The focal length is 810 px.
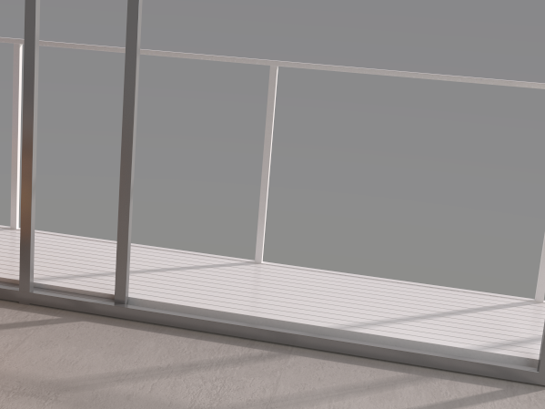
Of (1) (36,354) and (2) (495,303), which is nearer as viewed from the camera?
(1) (36,354)

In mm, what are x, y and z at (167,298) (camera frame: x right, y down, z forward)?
(-452, 403, 3483)

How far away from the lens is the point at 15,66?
405 centimetres

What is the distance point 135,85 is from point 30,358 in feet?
3.69

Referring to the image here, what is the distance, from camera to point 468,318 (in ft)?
11.7

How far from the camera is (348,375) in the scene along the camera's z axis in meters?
3.08

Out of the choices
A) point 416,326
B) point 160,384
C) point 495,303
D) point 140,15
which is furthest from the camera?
point 495,303

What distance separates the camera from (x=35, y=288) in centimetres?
351

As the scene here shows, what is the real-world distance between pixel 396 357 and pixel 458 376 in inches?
9.4

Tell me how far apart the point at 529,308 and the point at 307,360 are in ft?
3.90

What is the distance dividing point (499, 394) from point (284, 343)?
2.72 feet

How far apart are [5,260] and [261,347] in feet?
4.43

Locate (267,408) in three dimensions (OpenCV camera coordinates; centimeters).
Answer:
(-2, 69, 278)

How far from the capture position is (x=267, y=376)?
119 inches

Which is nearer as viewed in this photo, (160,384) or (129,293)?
(160,384)

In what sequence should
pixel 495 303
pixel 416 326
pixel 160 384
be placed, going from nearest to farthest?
pixel 160 384 < pixel 416 326 < pixel 495 303

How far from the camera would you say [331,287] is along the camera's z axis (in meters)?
3.80

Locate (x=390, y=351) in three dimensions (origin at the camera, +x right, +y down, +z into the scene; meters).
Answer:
(0.46, 0.57, 3.21)

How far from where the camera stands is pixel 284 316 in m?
3.40

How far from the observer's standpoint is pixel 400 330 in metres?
3.37

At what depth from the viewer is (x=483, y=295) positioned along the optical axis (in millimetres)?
3876

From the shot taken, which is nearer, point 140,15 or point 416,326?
point 140,15

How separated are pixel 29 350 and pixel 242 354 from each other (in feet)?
2.67
